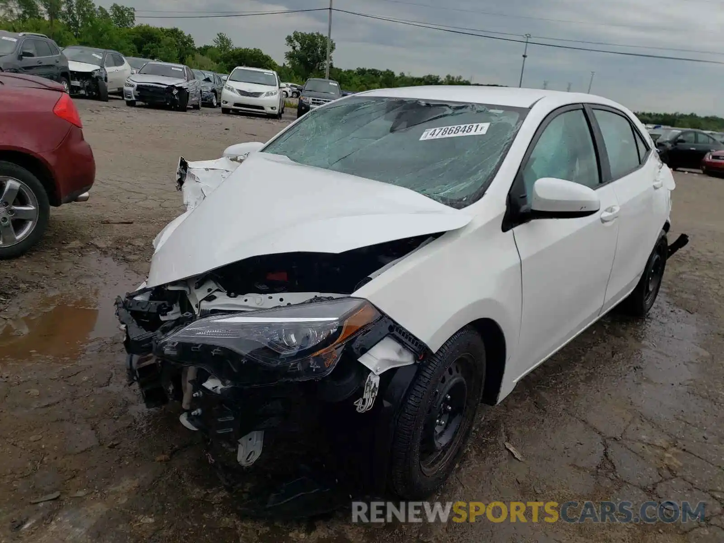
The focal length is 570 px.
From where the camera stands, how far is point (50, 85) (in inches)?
189

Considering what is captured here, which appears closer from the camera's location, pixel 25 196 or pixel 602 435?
pixel 602 435

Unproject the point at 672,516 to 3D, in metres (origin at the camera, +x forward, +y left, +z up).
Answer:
(2.45, -1.33, -1.05)

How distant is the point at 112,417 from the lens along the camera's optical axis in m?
2.76

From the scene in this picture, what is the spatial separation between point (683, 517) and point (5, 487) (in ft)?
9.13

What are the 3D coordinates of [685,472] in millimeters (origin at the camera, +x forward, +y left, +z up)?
(2748, -1555, -964)

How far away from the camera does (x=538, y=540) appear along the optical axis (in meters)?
2.25

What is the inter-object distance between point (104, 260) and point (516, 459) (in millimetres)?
3690

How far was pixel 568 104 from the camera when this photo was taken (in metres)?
3.17

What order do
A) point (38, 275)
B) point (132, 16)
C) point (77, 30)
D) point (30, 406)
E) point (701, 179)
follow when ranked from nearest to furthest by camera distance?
1. point (30, 406)
2. point (38, 275)
3. point (701, 179)
4. point (77, 30)
5. point (132, 16)

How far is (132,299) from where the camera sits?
7.97ft

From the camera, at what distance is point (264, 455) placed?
204 cm

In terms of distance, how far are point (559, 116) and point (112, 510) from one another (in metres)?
2.77

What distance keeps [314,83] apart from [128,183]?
52.9ft

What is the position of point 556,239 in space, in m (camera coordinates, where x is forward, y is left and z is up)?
(2.71, -0.92, 0.15)

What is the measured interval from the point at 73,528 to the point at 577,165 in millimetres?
2890

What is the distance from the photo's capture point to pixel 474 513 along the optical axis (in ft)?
7.75

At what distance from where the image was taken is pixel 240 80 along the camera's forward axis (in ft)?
64.2

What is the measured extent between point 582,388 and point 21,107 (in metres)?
4.48

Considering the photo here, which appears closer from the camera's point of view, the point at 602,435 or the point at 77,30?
the point at 602,435

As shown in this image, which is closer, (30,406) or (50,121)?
(30,406)

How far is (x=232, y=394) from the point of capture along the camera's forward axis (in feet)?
6.08

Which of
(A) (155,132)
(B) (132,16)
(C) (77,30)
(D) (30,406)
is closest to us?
(D) (30,406)
